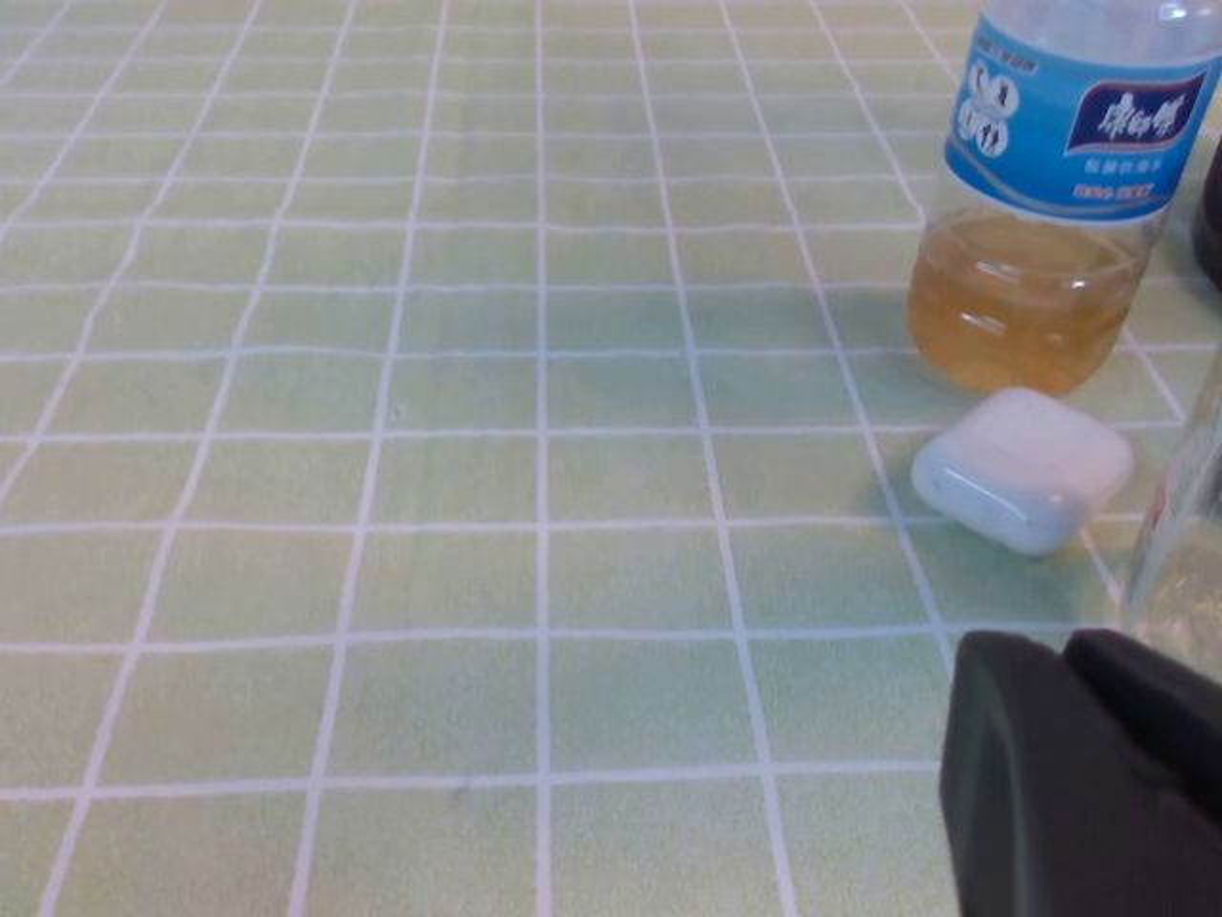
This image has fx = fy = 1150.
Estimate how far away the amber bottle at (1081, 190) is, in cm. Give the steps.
Physical span: about 6.1 cm
Endpoints: (943, 155), (1165, 212)
Span in the image = sqrt((1165 - 943)^2 + (212 - 155)^2) = 229 px
Depth = focal length * physical span / span in the image = 1150 * 6.1 / 229 = 30.6 cm
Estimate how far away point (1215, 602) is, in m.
0.273
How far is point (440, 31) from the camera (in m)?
0.569
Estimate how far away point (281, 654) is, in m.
0.274
